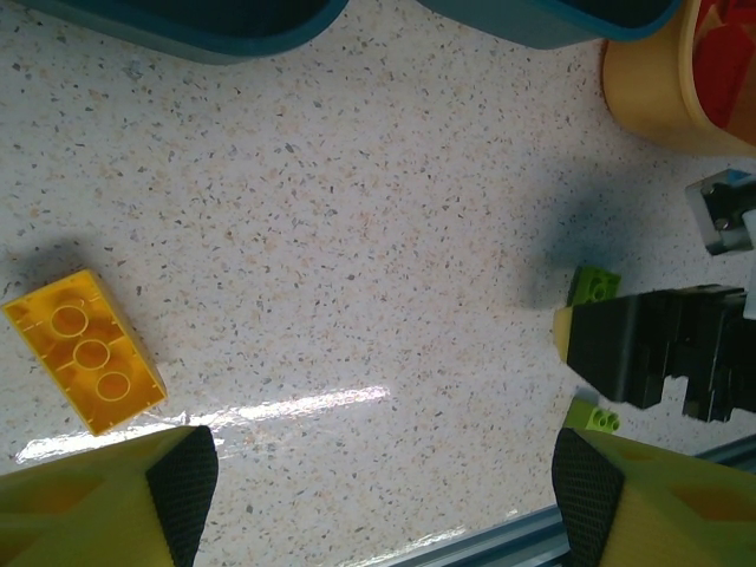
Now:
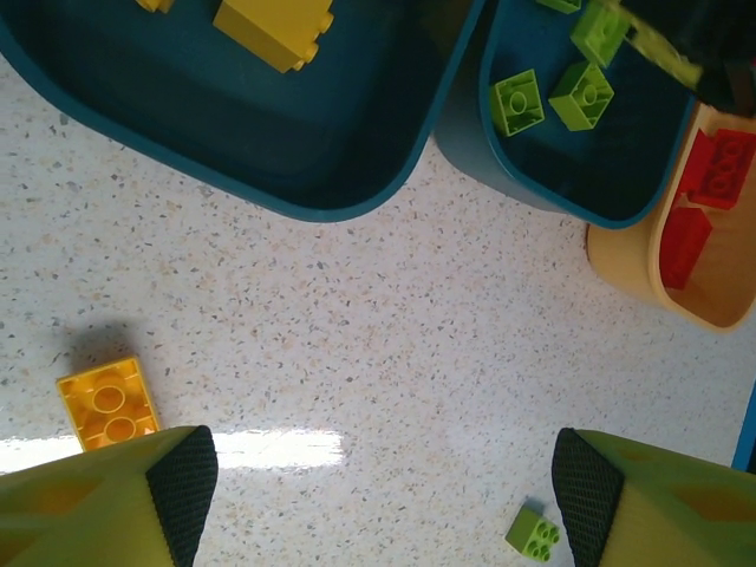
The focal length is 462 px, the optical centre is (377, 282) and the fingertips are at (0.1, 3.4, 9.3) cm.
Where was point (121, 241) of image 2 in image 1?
[46, 145]
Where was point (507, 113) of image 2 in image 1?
out of view
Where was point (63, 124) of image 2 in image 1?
out of view
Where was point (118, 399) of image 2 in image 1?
[81, 320]
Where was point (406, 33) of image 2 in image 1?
out of view
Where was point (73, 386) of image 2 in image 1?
[24, 311]
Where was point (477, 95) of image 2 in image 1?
out of view
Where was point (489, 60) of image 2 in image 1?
out of view
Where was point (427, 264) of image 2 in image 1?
[416, 133]
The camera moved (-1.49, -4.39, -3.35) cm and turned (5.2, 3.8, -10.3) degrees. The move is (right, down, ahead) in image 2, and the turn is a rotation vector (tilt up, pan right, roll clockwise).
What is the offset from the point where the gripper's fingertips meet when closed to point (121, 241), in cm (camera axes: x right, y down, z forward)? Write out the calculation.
Same point in image 1: (46, 145)
Lens distortion: small
Corrected for the turn = (46, 145) rotated by (-5.2, -3.8, 10.3) degrees = (35, 124)
Shift in y = 124 − 241 = -117 px
Pixels from centre = 124 − 282 = -158 px
Depth = (focal length × move down − pixels from centre × move ahead) ÷ shift = (462 × (-4.39) − (-158) × (-3.35)) ÷ (-117) = (-2028.18 − 529.3) ÷ (-117) = -2557.48 ÷ (-117) = 21.9 cm
Right of the camera ≈ -12.3 cm
Down from the camera ≈ -2.0 cm
From the fingertips = (right, down, depth) − fingertips = (-12.3, -2.0, 21.9) − (0.1, 3.4, 9.3) = (-12.4, -5.4, 12.6) cm
Is that point where the fingertips would close? no
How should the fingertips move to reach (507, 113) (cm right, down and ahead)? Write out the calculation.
Same point in image 1: out of view, so can't triangulate
Depth ≈ 27.9 cm
Right of the camera = (x − centre x) × depth ÷ focal length = (507 − 377) × 27.9 ÷ 462 = 7.9 cm
Down from the camera = (y − centre y) × depth ÷ focal length = (113 − 282) × 27.9 ÷ 462 = -10.2 cm
From the fingertips = (right, down, depth) − fingertips = (7.9, -10.2, 27.9) − (0.1, 3.4, 9.3) = (7.8, -13.6, 18.6) cm
Is that point where the fingertips would close? no
